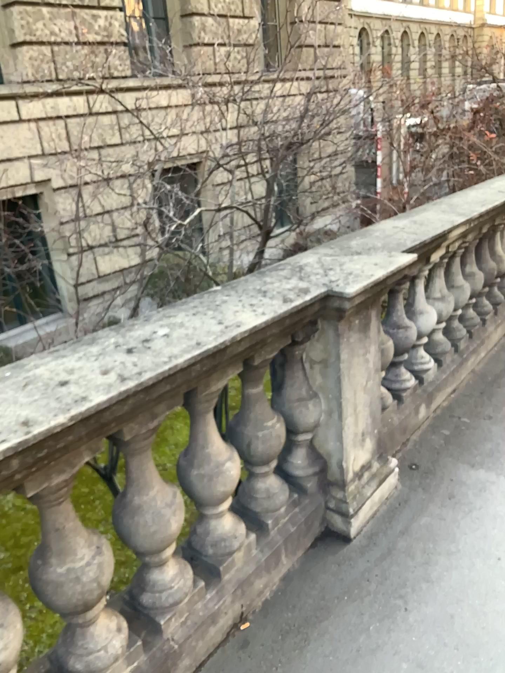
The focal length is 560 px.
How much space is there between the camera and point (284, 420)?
210cm

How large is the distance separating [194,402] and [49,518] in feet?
1.61

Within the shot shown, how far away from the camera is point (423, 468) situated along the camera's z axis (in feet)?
8.59

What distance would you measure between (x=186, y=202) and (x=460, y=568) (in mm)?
1700

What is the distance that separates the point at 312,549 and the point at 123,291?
1245mm

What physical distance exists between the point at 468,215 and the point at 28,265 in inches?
78.8

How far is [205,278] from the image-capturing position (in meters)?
2.45

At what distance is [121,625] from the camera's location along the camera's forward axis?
60.0 inches

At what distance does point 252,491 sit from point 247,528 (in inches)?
5.0

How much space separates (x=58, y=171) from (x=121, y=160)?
26 cm

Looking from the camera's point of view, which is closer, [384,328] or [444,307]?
[384,328]

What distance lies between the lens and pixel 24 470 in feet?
3.58

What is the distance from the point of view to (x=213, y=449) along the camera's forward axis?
1.71 metres

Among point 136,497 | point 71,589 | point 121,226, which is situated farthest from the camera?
point 121,226

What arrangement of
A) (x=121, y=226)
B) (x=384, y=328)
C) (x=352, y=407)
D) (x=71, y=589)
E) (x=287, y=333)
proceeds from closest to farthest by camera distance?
(x=71, y=589), (x=287, y=333), (x=352, y=407), (x=121, y=226), (x=384, y=328)

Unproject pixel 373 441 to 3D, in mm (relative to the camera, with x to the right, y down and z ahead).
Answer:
(511, 471, 2361)

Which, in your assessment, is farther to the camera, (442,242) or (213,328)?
(442,242)

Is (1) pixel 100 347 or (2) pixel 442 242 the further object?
(2) pixel 442 242

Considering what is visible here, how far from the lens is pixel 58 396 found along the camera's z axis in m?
1.14

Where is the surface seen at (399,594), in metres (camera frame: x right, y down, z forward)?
(0.51, 0.91, 1.94)

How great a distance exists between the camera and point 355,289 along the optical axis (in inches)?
72.6

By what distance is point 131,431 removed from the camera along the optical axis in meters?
1.40

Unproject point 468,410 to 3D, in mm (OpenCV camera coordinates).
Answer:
(1192, 446, 3105)
